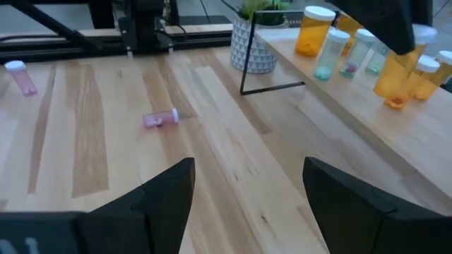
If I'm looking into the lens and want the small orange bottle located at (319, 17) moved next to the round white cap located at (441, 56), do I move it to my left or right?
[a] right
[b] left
[b]
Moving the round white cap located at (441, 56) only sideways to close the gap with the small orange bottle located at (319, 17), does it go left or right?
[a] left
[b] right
[a]
